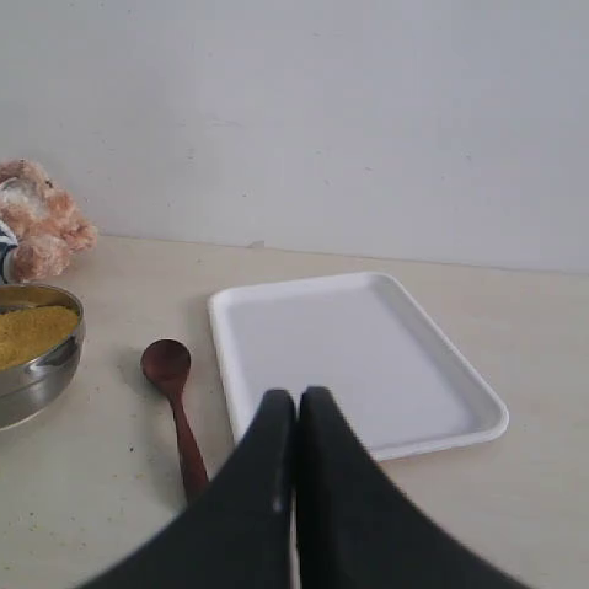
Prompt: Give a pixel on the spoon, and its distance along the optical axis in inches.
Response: 175,405, 18 in

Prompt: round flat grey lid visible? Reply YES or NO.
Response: NO

